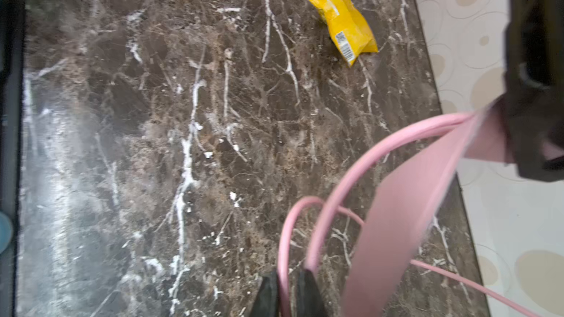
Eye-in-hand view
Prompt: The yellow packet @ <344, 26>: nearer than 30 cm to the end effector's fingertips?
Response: no

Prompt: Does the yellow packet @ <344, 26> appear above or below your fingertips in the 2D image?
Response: above

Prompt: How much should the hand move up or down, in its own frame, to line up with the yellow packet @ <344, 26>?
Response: 6.7 cm up

